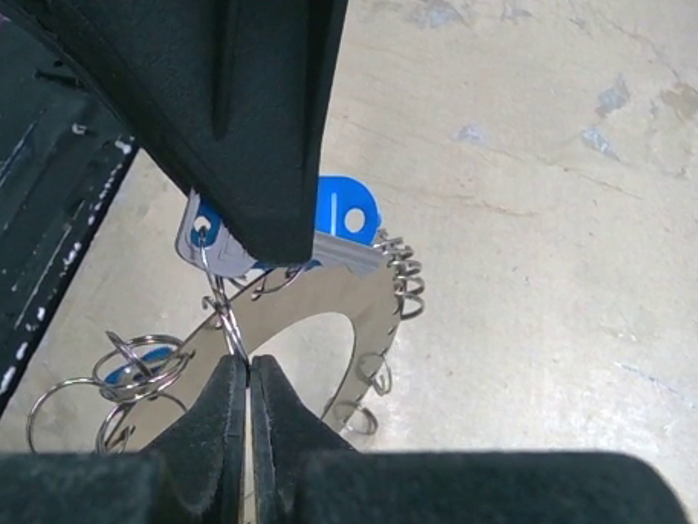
The camera depth at the point at (610, 55) is 432 millimeters.
The camera depth at the point at (319, 381) is 296 millimeters.
The point at (231, 210) has a depth from the camera of 143 millimeters.
Of the point at (184, 110) and the point at (607, 29), the more remote from the camera is the point at (607, 29).
The distance from the point at (184, 110) to the point at (607, 29) is 391 millimeters.
From the viewpoint of this photo, the point at (487, 278) is 333 millimeters away.
Looking through the camera, the point at (428, 326) is about 316 millimeters away.
